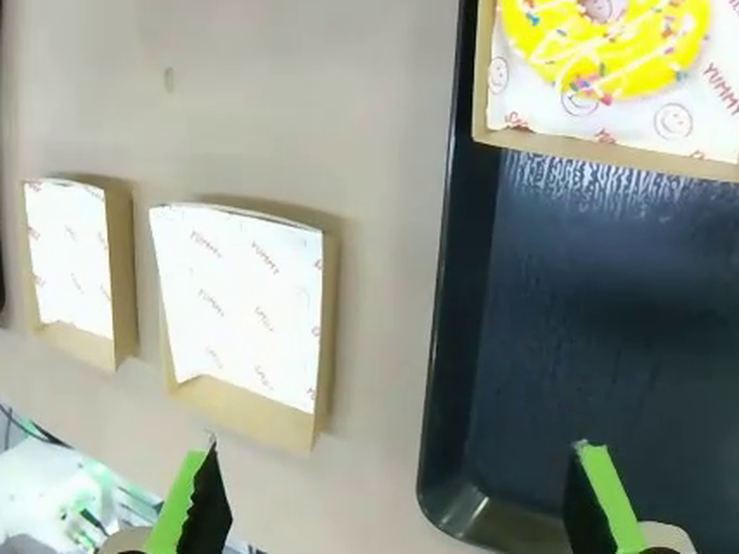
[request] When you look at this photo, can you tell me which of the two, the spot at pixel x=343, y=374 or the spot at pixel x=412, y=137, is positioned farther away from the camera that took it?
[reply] spot at pixel x=343, y=374
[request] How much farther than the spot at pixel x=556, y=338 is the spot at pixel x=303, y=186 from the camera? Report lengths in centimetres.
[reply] 6.2
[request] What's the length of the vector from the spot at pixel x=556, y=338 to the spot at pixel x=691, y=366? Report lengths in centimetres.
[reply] 7.2
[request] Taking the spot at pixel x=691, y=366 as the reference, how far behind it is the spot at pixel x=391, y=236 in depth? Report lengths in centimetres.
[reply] 7.2
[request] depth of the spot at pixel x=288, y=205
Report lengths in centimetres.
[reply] 38.4
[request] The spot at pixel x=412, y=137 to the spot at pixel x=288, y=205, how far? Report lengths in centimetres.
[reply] 9.4
